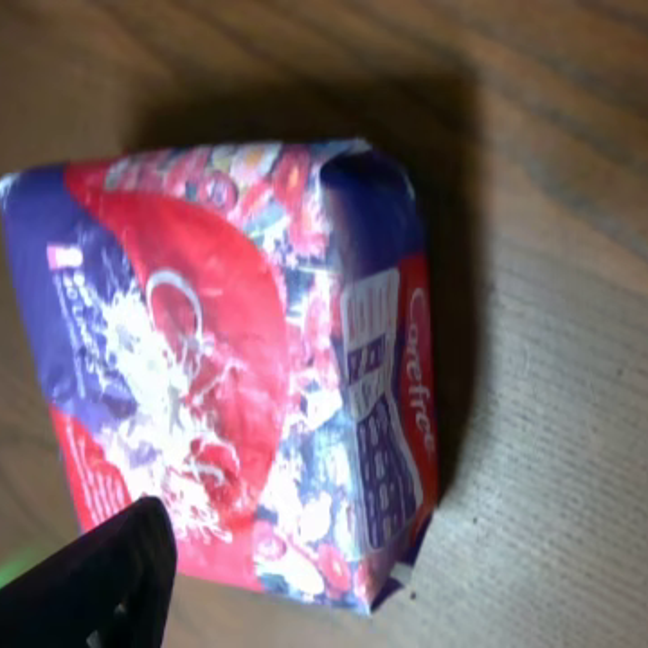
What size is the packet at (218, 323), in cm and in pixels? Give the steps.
True size ≈ 12.2 cm
Endpoints: (205, 146), (238, 586)
Apparent size = sqrt((238 - 205)^2 + (586 - 146)^2) = 441 px
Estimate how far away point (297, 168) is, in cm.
13.2
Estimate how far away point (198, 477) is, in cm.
15.9
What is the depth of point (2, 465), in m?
0.307
